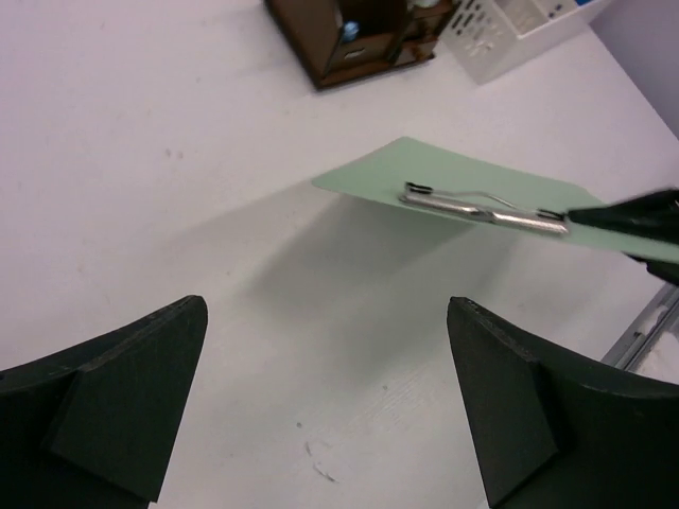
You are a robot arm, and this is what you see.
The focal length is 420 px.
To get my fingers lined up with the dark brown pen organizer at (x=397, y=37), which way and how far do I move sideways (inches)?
2.8 in right.
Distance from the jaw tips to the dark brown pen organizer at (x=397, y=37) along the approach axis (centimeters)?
43.4 cm.
